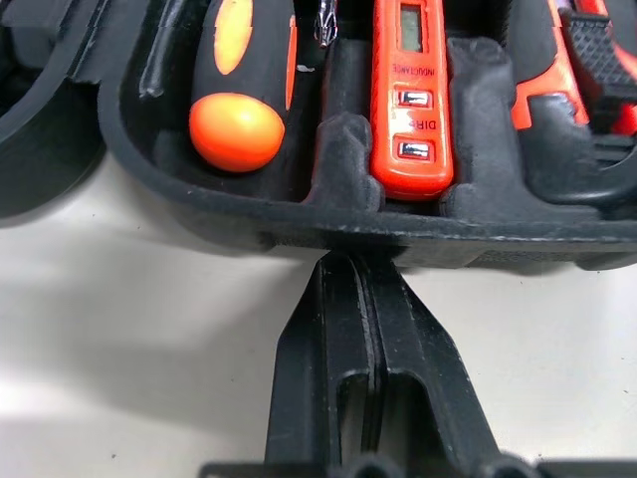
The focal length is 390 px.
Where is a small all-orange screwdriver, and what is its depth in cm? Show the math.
Pixel: (246, 55)
Endpoints: (194, 79), (291, 89)
Span in the image = √((291 - 194)² + (89 - 79)²) = 98 px
True span ≈ 2.5 cm
Depth = focal length · true span / span in the image = 390 · 2.5 / 98 = 9.9 cm
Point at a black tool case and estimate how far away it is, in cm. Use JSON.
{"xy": [124, 54], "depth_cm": 8.9}
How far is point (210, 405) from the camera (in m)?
0.092
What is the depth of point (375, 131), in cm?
9.6
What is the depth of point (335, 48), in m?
0.109
